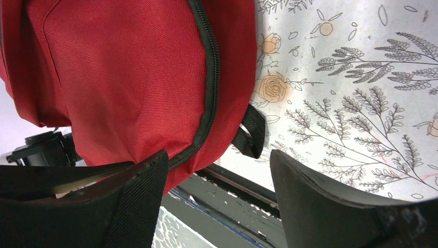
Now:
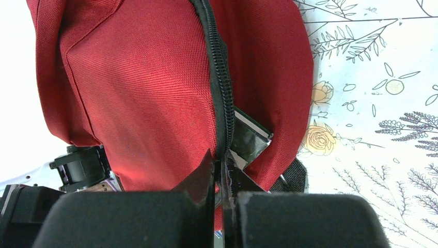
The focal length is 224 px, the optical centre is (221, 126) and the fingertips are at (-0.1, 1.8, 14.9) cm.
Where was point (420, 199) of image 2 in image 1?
[352, 121]
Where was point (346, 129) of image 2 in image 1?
[293, 73]
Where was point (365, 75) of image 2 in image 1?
[304, 22]
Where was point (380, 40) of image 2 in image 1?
out of view
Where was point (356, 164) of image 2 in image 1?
[304, 102]
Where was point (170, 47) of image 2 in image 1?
out of view
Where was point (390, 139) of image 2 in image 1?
[327, 74]
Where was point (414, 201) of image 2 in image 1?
[348, 124]
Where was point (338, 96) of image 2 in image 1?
[285, 44]
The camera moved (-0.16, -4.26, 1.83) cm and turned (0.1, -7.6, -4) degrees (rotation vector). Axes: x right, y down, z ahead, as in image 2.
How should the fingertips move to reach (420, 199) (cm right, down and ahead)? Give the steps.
In image 1: (352, 121)
Lens distortion: small
Without the rotation = (352, 121) rotated by (-0.1, 7.6, 4) degrees = (396, 132)
Disparity in y = 132 − 199 = -67 px
Pixels from centre = 132 − 126 = 6 px
Depth = (focal length × move down − pixels from centre × move ahead) ÷ disparity = (224 × (-4.26) − 6 × 1.83) ÷ (-67) = (-954.24 − 10.98) ÷ (-67) = -965.22 ÷ (-67) = 14.4 cm
Right of the camera ≈ 13.0 cm
Down from the camera ≈ 4.8 cm
Offset = (right, down, depth) − fingertips = (13.0, 4.8, 14.4) − (-0.1, 1.8, 14.9) = (13.1, 3.0, -0.5) cm
If I closed now, would that point be between the fingertips? no
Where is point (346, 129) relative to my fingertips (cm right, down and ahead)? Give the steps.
In image 1: (293, 73)
Lens distortion: small
Without the rotation = (293, 73) rotated by (-0.1, 7.6, 4) degrees = (331, 77)
Disparity in y = 77 − 129 = -52 px
Pixels from centre = 77 − 126 = -49 px
Depth = (focal length × move down − pixels from centre × move ahead) ÷ disparity = (224 × (-4.26) − (-49) × 1.83) ÷ (-52) = (-954.24 − (-89.67)) ÷ (-52) = -864.57 ÷ (-52) = 16.6 cm
Right of the camera = (x − centre x) × depth ÷ focal length = (346 − 221) × 16.6 ÷ 224 = 9.3 cm
Down from the camera = (y − centre y) × depth ÷ focal length = (129 − 126) × 16.6 ÷ 224 = 0.2 cm
Offset = (right, down, depth) − fingertips = (9.3, 0.2, 16.6) − (-0.1, 1.8, 14.9) = (9.4, -1.6, 1.7) cm
If I closed now, would that point be between the fingertips? no
